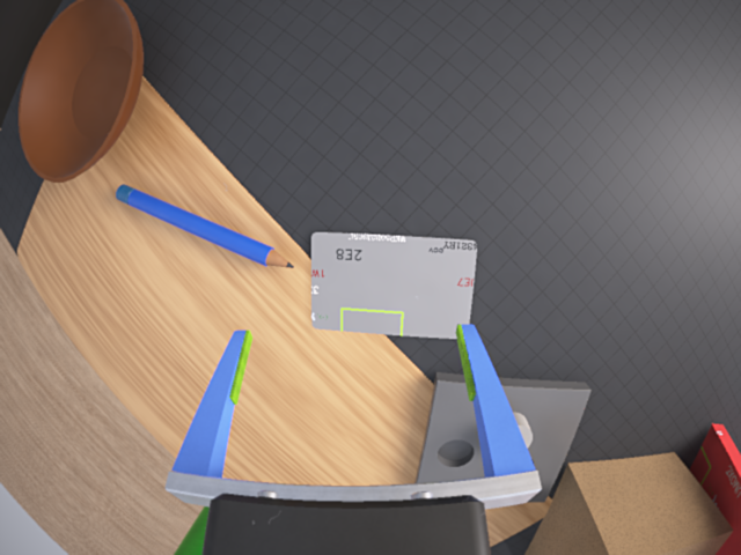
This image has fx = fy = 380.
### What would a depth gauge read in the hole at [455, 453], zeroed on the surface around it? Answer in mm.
7

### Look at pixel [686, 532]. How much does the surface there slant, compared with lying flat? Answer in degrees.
90

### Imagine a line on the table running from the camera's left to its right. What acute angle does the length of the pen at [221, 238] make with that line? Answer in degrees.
22

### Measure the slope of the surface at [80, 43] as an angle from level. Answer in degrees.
44

